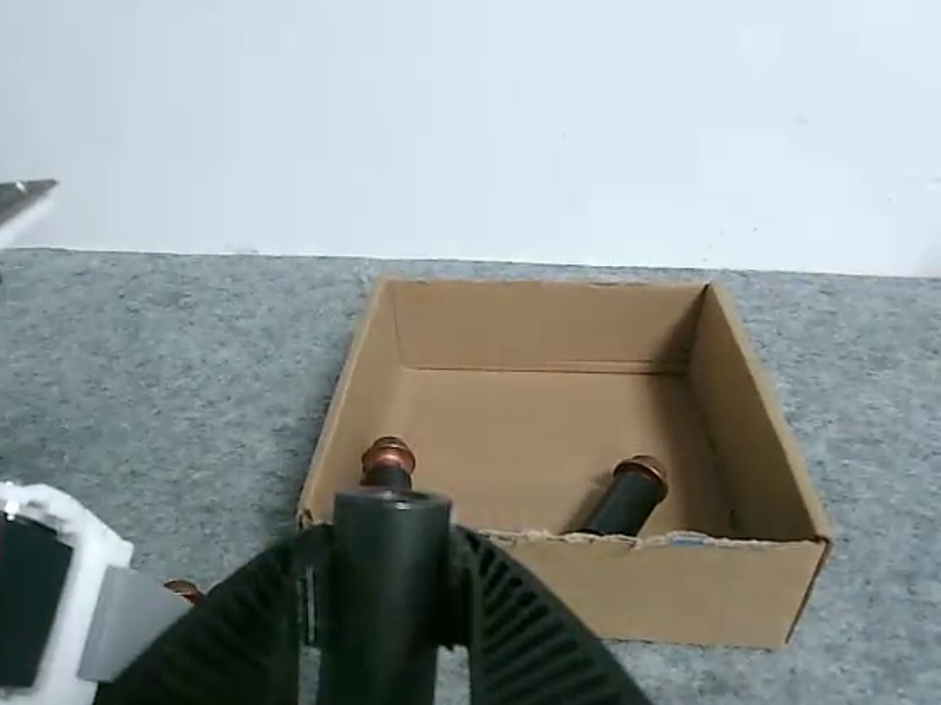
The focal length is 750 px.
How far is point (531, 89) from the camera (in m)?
0.41
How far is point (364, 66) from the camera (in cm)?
41.5
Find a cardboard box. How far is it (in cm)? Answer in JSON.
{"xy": [518, 385], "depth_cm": 36.3}
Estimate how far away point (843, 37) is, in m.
0.38
